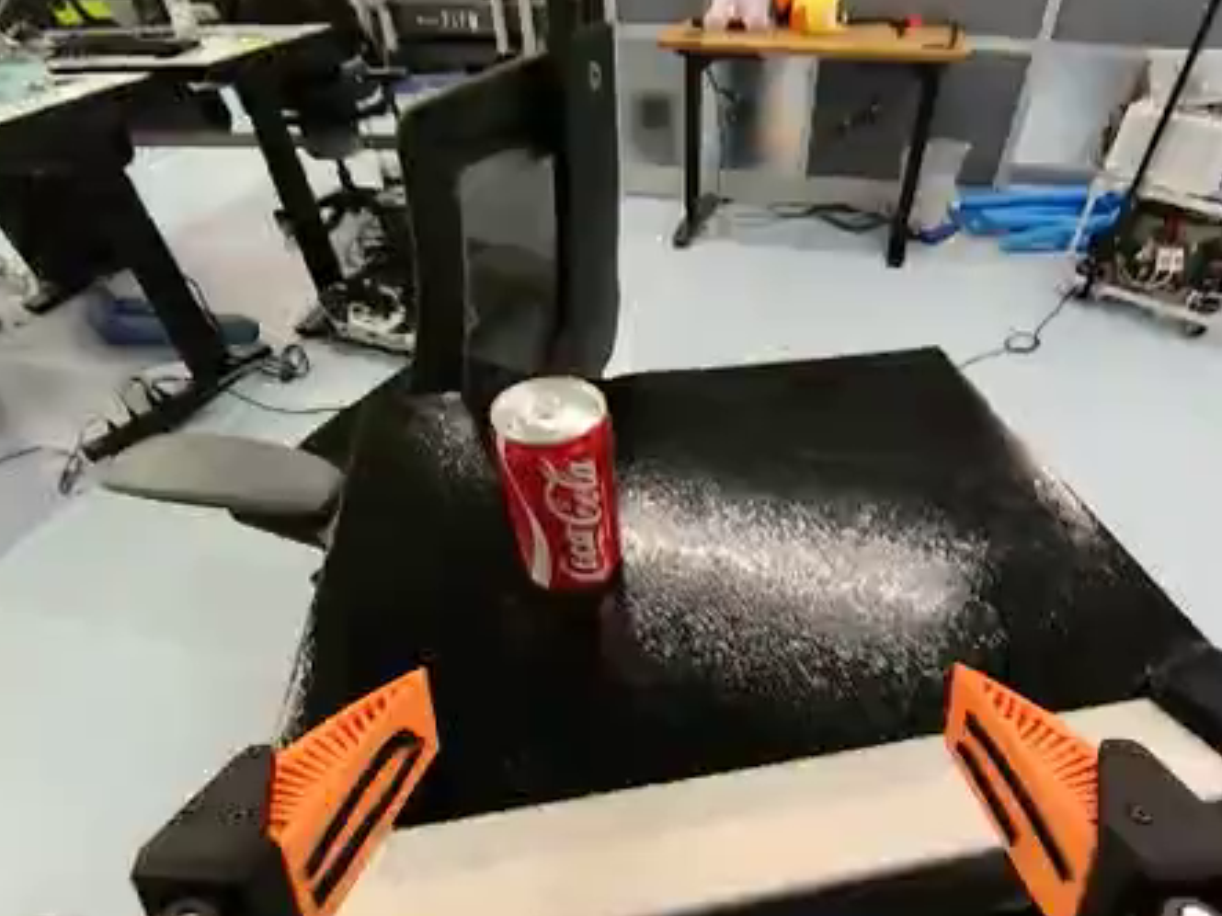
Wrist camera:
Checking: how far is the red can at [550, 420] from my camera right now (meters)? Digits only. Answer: 0.326
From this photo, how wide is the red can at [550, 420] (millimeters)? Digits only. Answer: 58
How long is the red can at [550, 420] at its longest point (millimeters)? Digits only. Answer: 124
